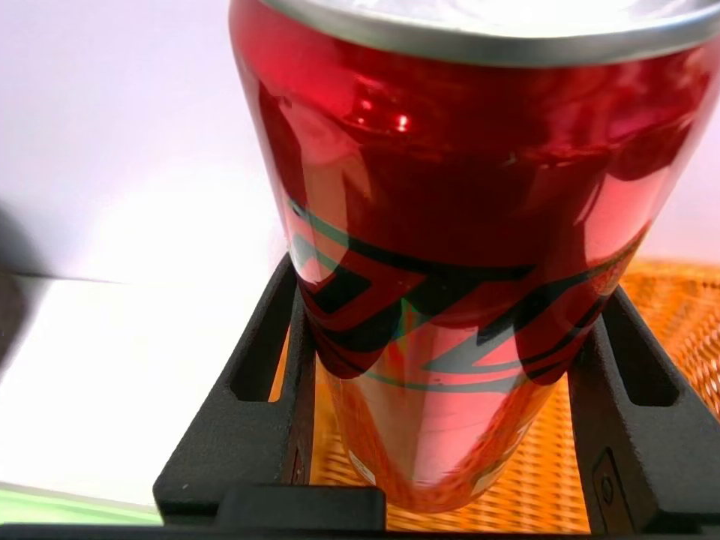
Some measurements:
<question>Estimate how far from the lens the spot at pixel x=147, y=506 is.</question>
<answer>31.4 centimetres</answer>
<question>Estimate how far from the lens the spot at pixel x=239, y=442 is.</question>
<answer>7.9 centimetres</answer>
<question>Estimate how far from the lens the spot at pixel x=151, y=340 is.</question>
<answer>39.9 centimetres</answer>
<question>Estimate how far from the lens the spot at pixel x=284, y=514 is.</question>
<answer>6.7 centimetres</answer>
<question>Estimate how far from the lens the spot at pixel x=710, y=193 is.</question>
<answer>24.0 centimetres</answer>
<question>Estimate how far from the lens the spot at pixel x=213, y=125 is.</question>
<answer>26.8 centimetres</answer>
